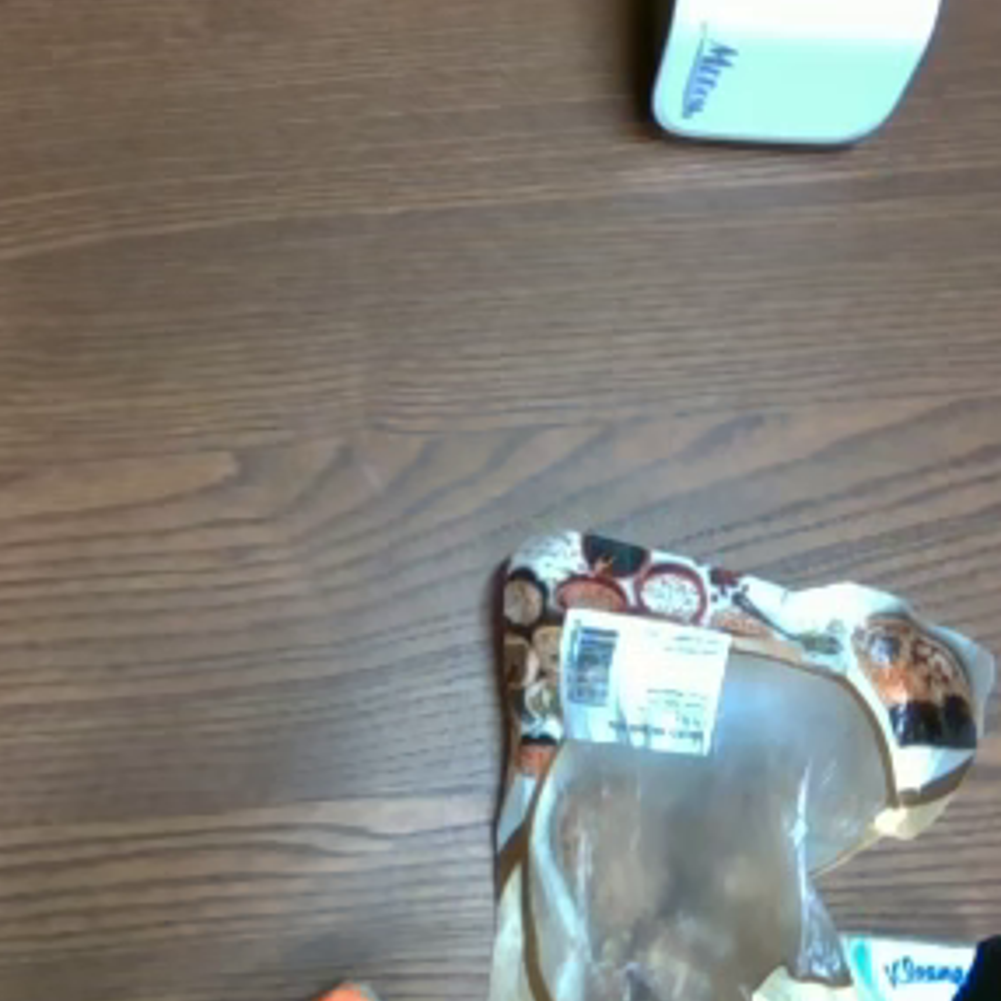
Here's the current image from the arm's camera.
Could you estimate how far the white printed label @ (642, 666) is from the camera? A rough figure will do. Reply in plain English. Depth: 325 mm.
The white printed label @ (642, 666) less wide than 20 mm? No
